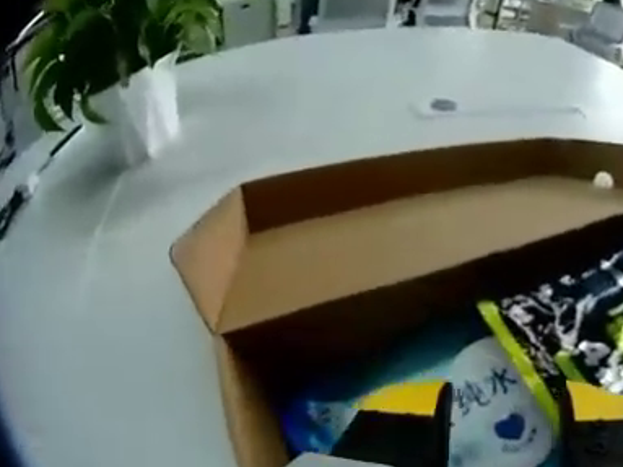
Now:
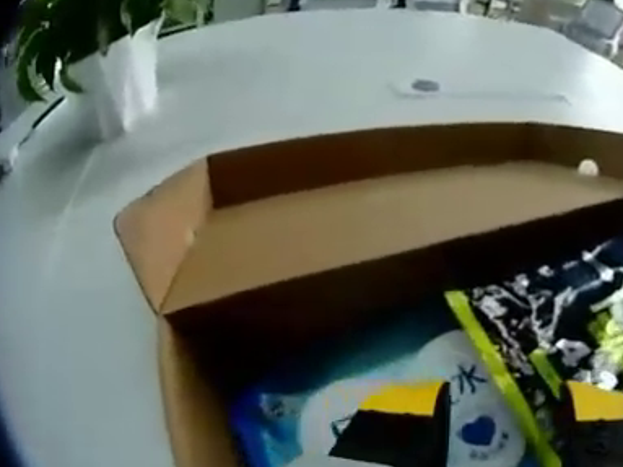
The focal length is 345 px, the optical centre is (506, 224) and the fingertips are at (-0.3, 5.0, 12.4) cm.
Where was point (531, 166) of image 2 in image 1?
[549, 181]
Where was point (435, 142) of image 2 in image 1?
[456, 162]
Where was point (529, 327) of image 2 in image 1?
[553, 332]
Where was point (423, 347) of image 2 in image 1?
[459, 353]
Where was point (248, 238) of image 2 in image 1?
[290, 262]
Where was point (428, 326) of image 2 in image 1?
[463, 334]
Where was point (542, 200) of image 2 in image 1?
[560, 215]
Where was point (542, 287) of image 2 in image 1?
[564, 295]
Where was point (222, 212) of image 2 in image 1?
[258, 236]
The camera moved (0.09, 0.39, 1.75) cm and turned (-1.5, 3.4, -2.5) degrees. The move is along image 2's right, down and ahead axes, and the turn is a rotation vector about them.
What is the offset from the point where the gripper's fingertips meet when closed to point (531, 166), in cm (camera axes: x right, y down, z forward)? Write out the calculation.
Match in image 1: (549, 181)
Lens distortion: small
Without the rotation = (549, 181) rotated by (1.5, -3.4, 2.5) degrees = (530, 174)
Shift in y = 174 - 166 = 8 px, too small to triangulate
Depth by eye: about 30.6 cm
Right of the camera = (x - centre x) * depth / focal length = (531 - 506) * 30.6 / 345 = 2.2 cm
Down from the camera = (y - centre y) * depth / focal length = (166 - 224) * 30.6 / 345 = -5.1 cm
Offset = (right, down, depth) - fingertips = (2.2, -5.1, 30.6) - (-0.3, 5.0, 12.4) = (2.5, -10.1, 18.2) cm
Would closing now pinch that exact spot? no
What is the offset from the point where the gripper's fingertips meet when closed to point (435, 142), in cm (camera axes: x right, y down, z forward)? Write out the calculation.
Match in image 1: (456, 162)
Lens distortion: small
Without the rotation = (456, 162) rotated by (1.5, -3.4, 2.5) degrees = (438, 149)
Shift in y = 149 - 142 = 7 px, too small to triangulate
Depth by eye: about 28.5 cm
Right of the camera: about -6.1 cm
Down from the camera: about -7.0 cm
Offset = (right, down, depth) - fingertips = (-6.1, -7.0, 28.5) - (-0.3, 5.0, 12.4) = (-5.8, -12.0, 16.1) cm
Would closing now pinch that exact spot? no
